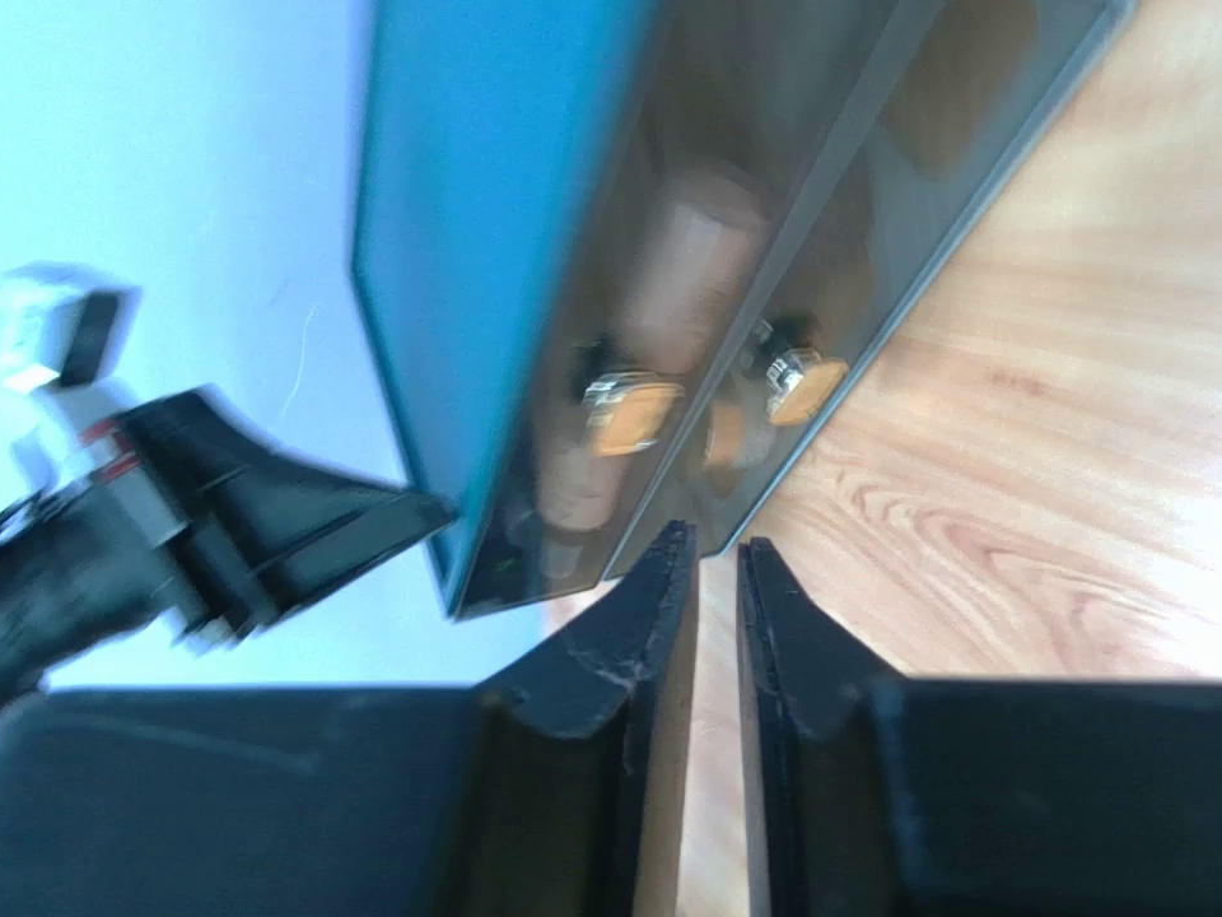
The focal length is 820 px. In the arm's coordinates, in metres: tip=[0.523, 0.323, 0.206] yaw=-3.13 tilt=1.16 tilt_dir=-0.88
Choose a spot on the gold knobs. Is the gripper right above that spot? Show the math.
Gold knobs: at (628, 412)
Spot straight below the gripper: (1209, 475)
Gap right in the picture ≈ -0.134 m
Gap up in the picture ≈ 0.021 m
Picture right, in the arm's axes = (cos(yaw), sin(yaw)) = (cos(-3.13), sin(-3.13)) = (-1.000, -0.012)
Picture up, in the arm's axes = (-sin(yaw), cos(yaw)) = (0.012, -1.000)
Move = gap right × picture right + gap up × picture up = -0.134 × (-1.000, -0.012) + 0.021 × (0.012, -1.000) = (0.134, -0.019) m
Goal = tip + move = (0.523, 0.323) + (0.134, -0.019) = (0.657, 0.304) m
Length of the move = √(0.134² + (-0.019)²) = 0.135 m
Lined up (within 0.02 m)? 0.135 ≥ 0.02, so no
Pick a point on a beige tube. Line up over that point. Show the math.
Beige tube: at (686, 248)
Spot straight below the gripper: (1209, 475)
Gap right in the picture ≈ -0.095 m
Gap up in the picture ≈ 0.072 m
Picture right, in the arm's axes = (cos(yaw), sin(yaw)) = (cos(-3.13), sin(-3.13)) = (-1.000, -0.012)
Picture up, in the arm's axes = (-sin(yaw), cos(yaw)) = (0.012, -1.000)
Move = gap right × picture right + gap up × picture up = -0.095 × (-1.000, -0.012) + 0.072 × (0.012, -1.000) = (0.096, -0.071) m
Goal = tip + move = (0.523, 0.323) + (0.096, -0.071) = (0.619, 0.252) m
Length of the move = √(0.096² + (-0.071)²) = 0.119 m
Lined up already (within 0.02 m)? 0.119 ≥ 0.02, so no
